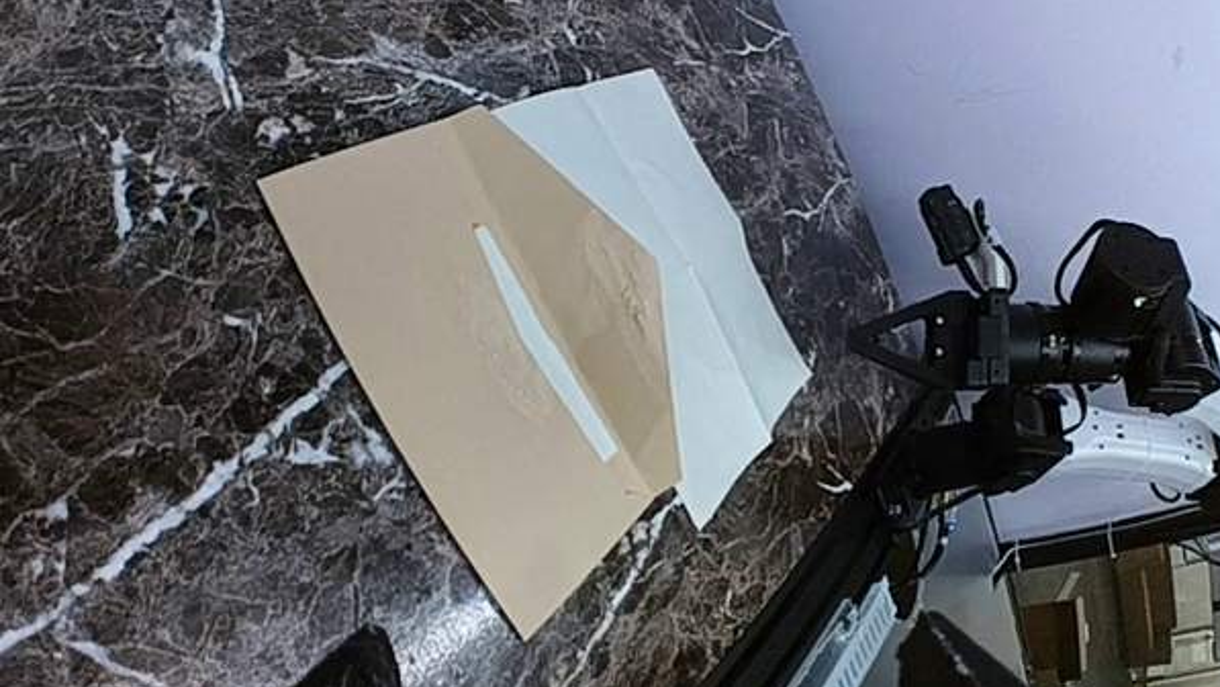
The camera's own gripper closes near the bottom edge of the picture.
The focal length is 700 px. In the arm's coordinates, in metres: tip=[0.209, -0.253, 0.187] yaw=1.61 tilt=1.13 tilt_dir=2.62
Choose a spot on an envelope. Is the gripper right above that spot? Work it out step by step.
Envelope: pixel (493, 309)
Where the gripper would land: (262, 608)
Offset right in the image: about 0.086 m
Offset up in the image: about 0.139 m
Image right, in the arm's axes = (cos(yaw), sin(yaw)) = (cos(1.61), sin(1.61)) = (-0.039, 0.999)
Image up, in the arm's axes = (-sin(yaw), cos(yaw)) = (-0.999, -0.039)
Move = offset right * image right + offset up * image up = 0.086 * (-0.039, 0.999) + 0.139 * (-0.999, -0.039) = (-0.142, 0.080) m
New position = tip + move = (0.209, -0.253) + (-0.142, 0.080) = (0.067, -0.173) m
Length of the move = sqrt((-0.142)^2 + 0.080^2) = 0.163 m
Lined up (within 0.02 m)? 0.163 >= 0.02, so no
